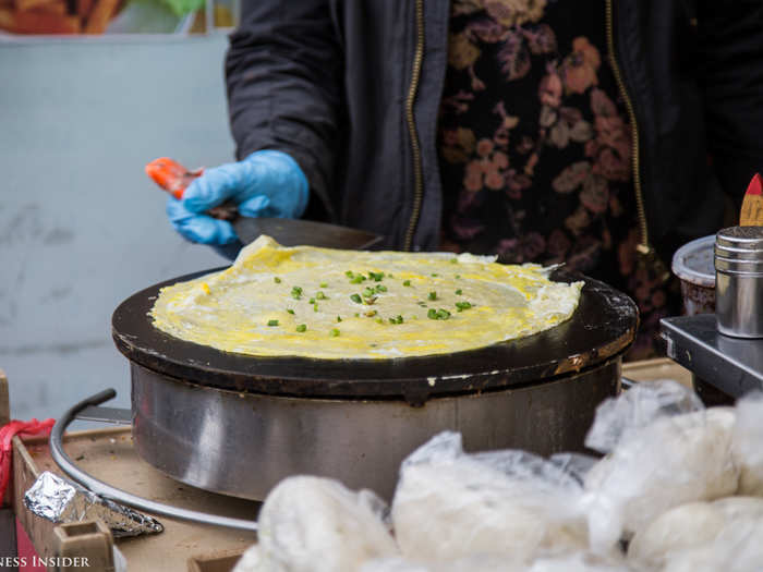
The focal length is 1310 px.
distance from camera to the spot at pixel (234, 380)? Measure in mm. 844mm.
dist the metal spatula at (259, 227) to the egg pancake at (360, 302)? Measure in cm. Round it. 25cm.
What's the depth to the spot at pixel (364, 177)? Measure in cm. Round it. 142cm.
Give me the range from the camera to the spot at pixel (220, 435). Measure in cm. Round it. 87cm.
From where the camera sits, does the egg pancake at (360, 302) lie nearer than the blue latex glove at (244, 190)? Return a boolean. True
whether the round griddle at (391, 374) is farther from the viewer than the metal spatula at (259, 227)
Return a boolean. False
